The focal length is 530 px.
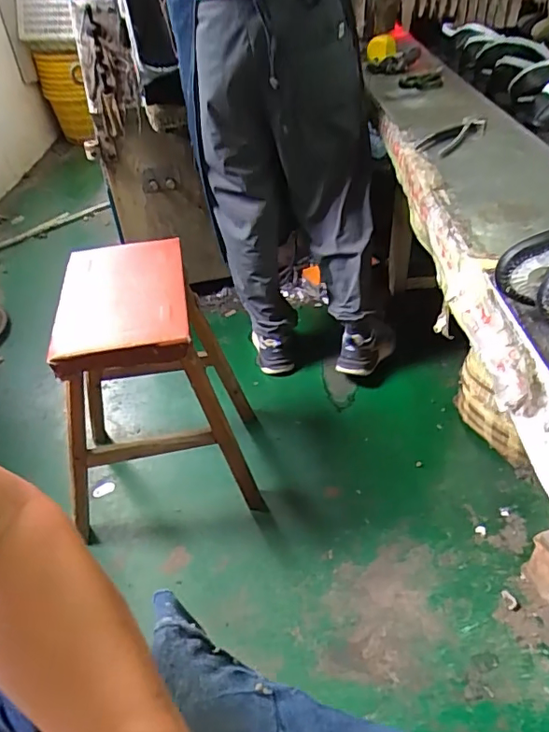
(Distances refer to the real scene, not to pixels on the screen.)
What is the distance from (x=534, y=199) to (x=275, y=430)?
0.823m

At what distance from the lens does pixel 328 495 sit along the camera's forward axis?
1.184 m

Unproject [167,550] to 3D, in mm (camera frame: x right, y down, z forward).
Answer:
(-226, 389, 1112)

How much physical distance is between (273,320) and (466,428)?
58.9 cm

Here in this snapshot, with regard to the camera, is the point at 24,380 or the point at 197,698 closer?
the point at 197,698

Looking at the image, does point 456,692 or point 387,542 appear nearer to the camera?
point 456,692

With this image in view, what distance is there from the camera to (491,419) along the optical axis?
1.251 m

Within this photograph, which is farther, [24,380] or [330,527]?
[24,380]

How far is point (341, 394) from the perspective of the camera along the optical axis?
144.3 centimetres

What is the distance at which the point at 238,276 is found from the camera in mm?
1462

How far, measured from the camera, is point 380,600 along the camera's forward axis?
1.003 metres

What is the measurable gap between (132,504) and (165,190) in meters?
0.991

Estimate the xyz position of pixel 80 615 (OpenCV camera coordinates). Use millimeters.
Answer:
(-112, 144, 304)

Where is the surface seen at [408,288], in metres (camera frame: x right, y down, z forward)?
(0.453, -0.263, 1.778)

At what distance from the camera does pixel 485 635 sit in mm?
950

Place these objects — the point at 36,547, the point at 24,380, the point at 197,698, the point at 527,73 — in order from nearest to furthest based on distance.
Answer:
the point at 36,547
the point at 197,698
the point at 527,73
the point at 24,380

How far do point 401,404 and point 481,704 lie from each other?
710 millimetres

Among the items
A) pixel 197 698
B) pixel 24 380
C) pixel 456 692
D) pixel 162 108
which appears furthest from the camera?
pixel 24 380

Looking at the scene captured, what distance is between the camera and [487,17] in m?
1.942

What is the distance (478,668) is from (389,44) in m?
1.681

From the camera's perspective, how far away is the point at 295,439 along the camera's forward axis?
1.360 m

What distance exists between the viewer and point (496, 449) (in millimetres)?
1269

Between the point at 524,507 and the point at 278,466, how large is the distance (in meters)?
0.568
